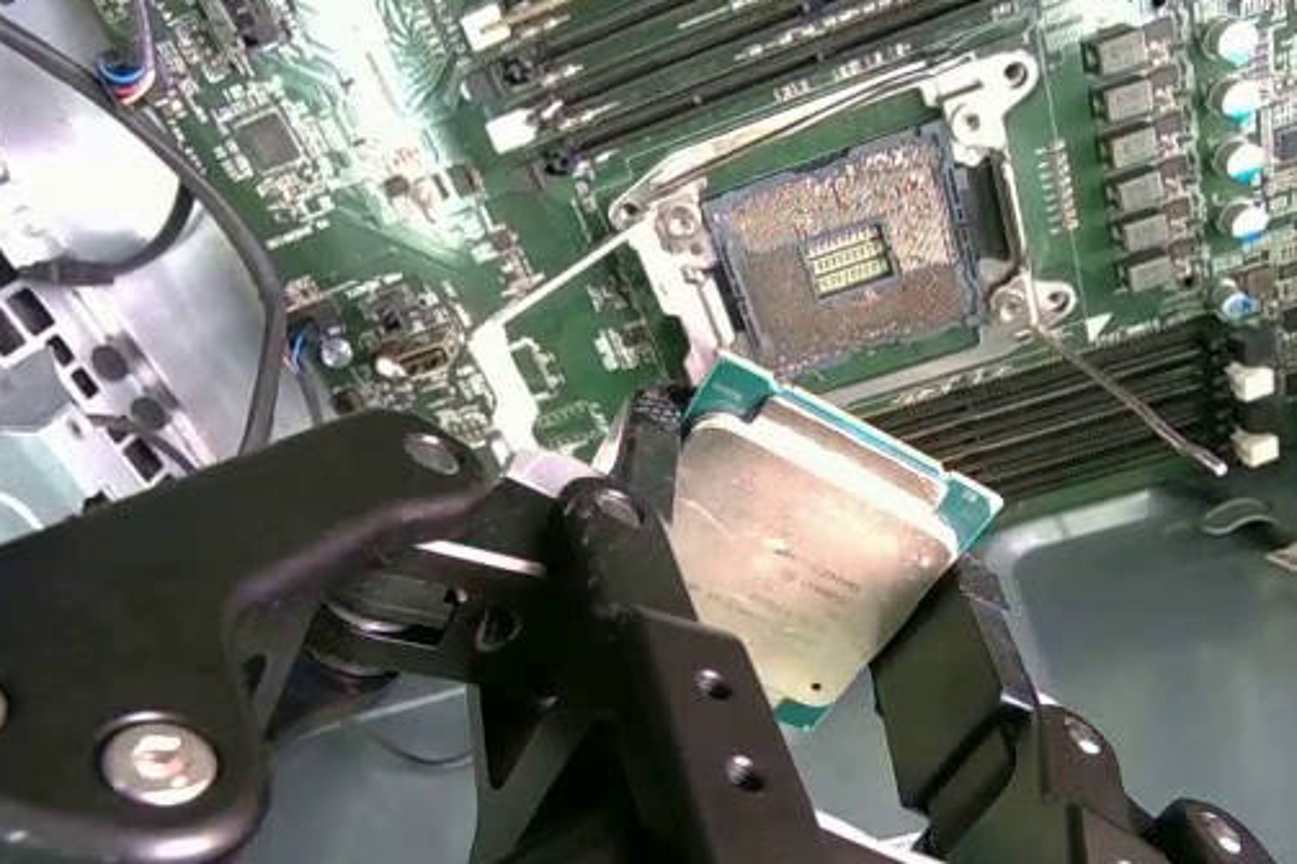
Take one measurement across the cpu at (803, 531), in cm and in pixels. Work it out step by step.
Actual size ~ 4.3 cm
Edge pixels: (681, 426), (904, 619)
Size in pixels = sqrt((904 - 681)**2 + (619 - 426)**2) = 295 px
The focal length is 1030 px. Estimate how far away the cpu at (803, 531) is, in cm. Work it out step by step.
Depth = focal length * actual size / size in pixels = 1030 * 4.3 / 295 = 15.0 cm
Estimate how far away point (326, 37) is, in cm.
22.7
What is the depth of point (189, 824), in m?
0.062
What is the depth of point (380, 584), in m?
0.107
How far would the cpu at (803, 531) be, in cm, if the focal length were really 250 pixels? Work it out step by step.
Depth = focal length * actual size / size in pixels = 250 * 4.3 / 295 = 3.6 cm
